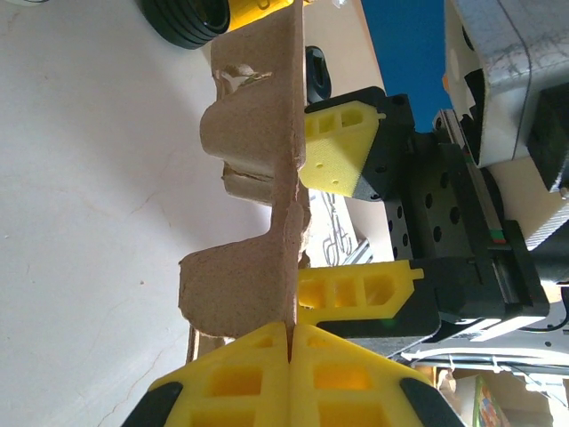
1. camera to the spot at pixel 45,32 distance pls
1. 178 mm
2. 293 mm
2
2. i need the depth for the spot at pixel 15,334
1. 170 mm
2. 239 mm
2
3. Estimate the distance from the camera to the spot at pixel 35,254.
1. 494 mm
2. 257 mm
2
